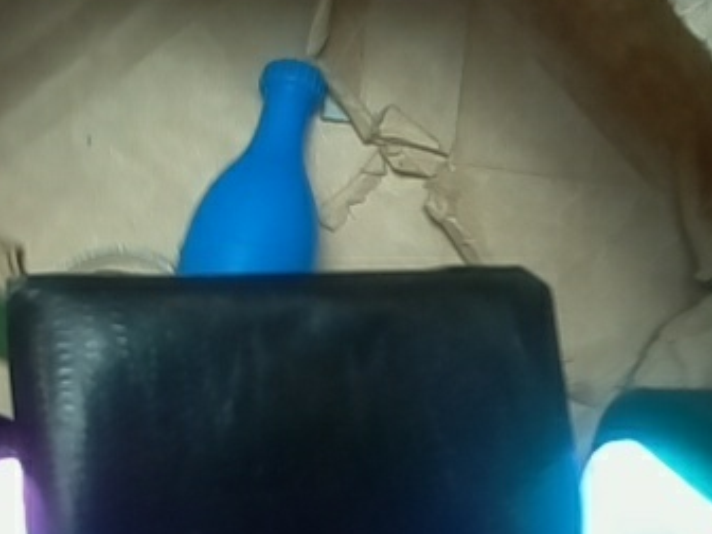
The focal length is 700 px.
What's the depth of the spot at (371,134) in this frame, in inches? 7.8 in
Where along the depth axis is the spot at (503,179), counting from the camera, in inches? 7.9 in
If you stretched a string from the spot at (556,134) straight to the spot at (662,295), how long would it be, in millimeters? 54 mm
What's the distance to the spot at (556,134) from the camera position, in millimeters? 203 mm
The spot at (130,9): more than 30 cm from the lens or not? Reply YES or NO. NO
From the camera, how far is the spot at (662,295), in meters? 0.204 m
